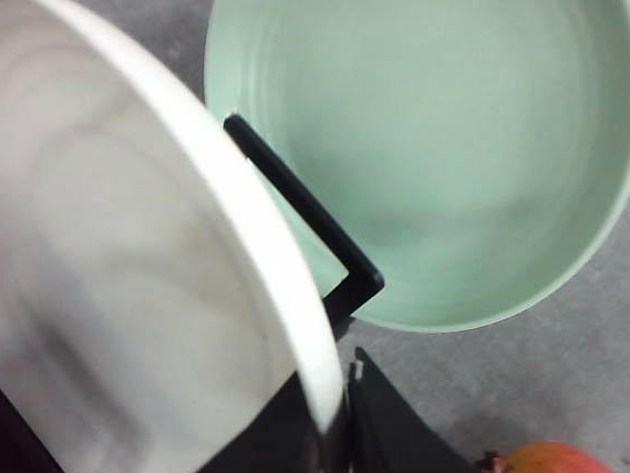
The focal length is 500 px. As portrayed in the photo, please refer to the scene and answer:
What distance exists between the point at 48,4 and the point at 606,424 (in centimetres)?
35.2

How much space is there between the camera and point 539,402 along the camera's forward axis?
304 millimetres

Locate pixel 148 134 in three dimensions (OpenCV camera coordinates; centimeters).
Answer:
(-4.6, -2.8, 14.2)

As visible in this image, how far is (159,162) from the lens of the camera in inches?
5.67

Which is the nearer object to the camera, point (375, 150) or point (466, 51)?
point (466, 51)

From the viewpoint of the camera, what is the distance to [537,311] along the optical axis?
0.33 metres

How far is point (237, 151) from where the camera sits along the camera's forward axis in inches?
3.89

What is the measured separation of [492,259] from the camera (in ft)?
0.75

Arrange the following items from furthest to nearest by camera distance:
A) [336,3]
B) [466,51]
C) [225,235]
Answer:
[336,3]
[466,51]
[225,235]

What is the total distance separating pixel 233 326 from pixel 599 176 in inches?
5.75

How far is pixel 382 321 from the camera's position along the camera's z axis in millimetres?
259

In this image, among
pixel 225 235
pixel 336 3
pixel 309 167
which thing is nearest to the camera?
pixel 225 235

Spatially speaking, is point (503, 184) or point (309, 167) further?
point (309, 167)

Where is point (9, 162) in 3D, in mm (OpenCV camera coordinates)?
(-102, -25, 174)

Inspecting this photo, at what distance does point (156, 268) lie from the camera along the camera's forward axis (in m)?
0.16

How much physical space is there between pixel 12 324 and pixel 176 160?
114mm

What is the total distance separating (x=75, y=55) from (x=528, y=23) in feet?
0.53

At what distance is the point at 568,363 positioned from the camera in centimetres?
31.7

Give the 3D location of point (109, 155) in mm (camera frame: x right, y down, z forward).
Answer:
(-61, -24, 154)

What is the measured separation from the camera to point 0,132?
0.553 feet

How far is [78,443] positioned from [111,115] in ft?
0.39

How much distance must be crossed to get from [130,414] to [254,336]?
66 mm

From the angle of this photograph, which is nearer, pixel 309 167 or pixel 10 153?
pixel 10 153
